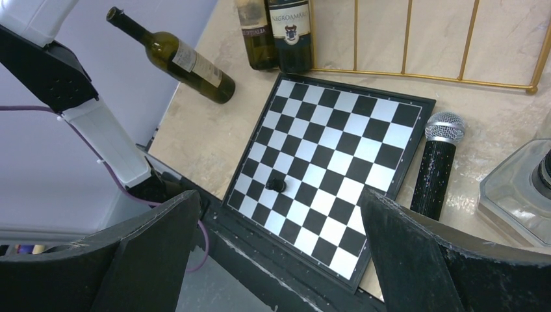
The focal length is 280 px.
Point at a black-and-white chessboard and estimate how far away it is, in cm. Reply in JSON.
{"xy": [335, 139], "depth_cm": 49.5}
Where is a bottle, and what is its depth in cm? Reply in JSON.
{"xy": [171, 54], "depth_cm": 54.9}
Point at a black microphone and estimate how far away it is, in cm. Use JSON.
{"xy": [444, 129], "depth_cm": 38.1}
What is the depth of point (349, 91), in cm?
50.5
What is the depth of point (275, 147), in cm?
55.7
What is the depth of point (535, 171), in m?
0.19
